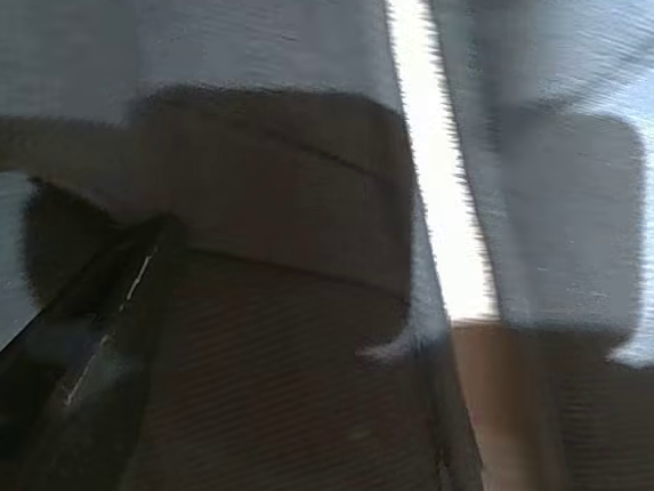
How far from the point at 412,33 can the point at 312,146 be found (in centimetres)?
2.8

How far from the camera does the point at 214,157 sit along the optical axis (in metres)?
0.136

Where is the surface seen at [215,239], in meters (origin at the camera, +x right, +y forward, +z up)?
(-0.020, 0.138, 0.001)

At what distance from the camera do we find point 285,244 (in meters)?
0.139

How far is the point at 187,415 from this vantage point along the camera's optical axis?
0.465 feet

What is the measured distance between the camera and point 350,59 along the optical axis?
0.137m

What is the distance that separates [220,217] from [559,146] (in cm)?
6.5

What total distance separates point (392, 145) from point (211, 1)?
0.040m

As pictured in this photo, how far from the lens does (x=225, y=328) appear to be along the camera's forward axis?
141 millimetres

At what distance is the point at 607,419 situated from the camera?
0.144 meters

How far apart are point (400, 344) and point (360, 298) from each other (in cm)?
1.2

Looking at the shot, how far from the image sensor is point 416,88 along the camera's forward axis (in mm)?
140

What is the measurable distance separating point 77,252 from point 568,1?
0.319 ft

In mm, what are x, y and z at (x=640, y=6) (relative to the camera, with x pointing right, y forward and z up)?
(57, 131, 43)

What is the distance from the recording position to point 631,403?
0.143 m

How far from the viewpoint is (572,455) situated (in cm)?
14.6

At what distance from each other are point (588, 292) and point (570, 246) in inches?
0.40

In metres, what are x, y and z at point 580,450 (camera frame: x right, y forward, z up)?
(0.052, 0.145, -0.042)
